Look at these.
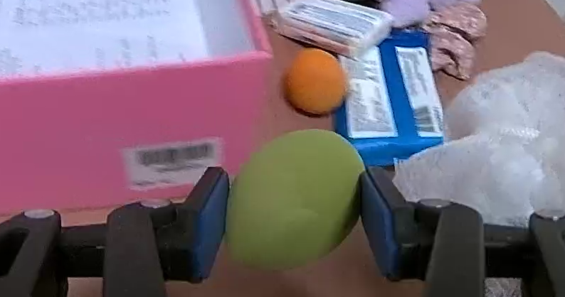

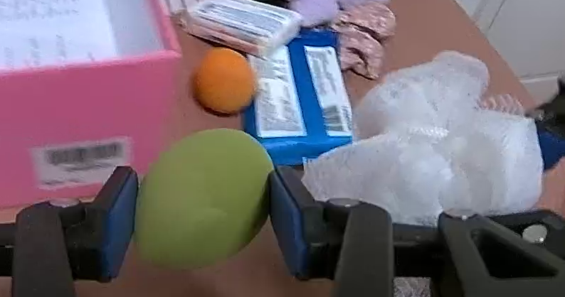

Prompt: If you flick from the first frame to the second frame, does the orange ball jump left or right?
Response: left

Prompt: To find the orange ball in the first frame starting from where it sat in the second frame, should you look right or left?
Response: right

